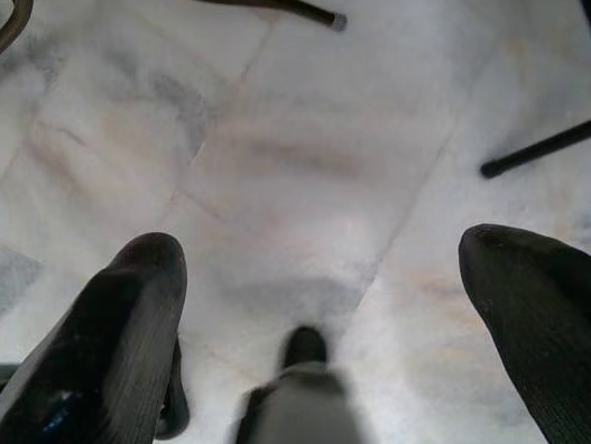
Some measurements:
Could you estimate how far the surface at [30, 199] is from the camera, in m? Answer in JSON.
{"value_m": 0.701}
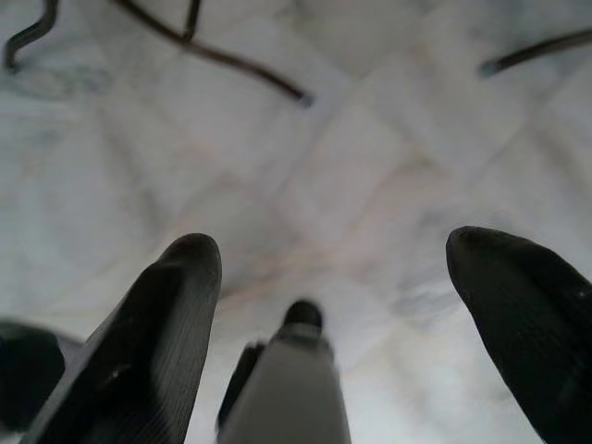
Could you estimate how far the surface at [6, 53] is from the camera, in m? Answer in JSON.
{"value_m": 0.781}
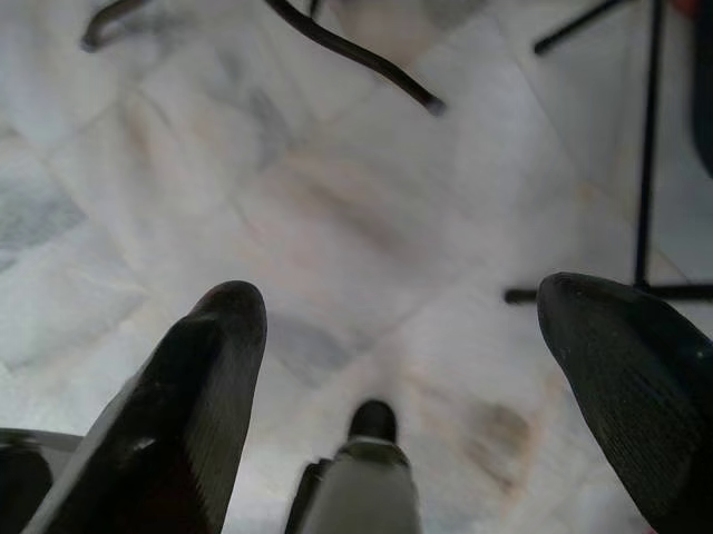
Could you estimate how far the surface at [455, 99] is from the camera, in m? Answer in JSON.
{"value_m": 0.739}
